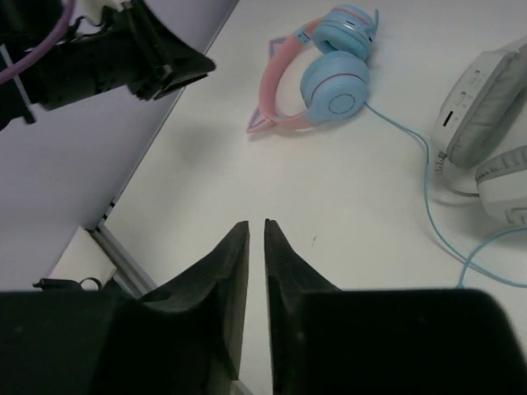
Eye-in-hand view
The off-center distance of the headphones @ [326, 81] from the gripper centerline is 0.07 m to the right.
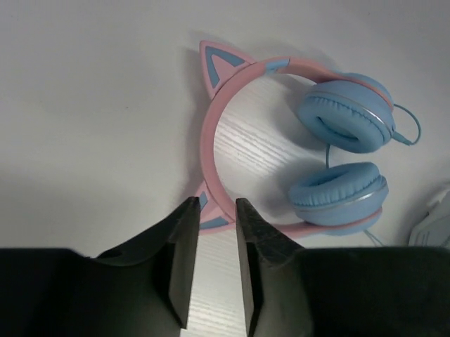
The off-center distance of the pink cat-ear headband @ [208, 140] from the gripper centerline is 0.01 m to the left.
